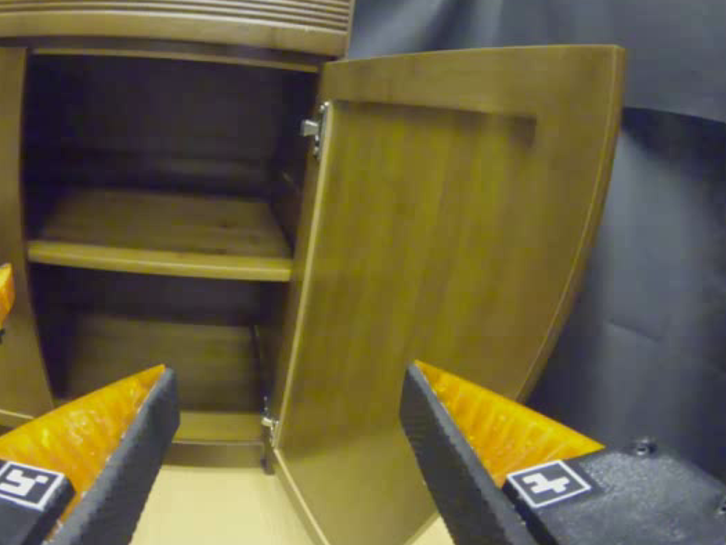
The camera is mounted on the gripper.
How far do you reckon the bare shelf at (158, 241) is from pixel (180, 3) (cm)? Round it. About 28cm
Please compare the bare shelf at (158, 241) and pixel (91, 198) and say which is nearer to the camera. The bare shelf at (158, 241)
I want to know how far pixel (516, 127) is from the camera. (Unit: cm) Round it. About 17cm
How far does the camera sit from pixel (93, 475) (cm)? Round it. About 8cm
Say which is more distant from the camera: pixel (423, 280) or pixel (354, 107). Pixel (354, 107)
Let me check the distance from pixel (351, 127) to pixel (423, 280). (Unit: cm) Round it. About 15cm
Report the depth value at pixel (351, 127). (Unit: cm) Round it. About 31cm
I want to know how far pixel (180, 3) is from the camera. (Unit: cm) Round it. About 27cm
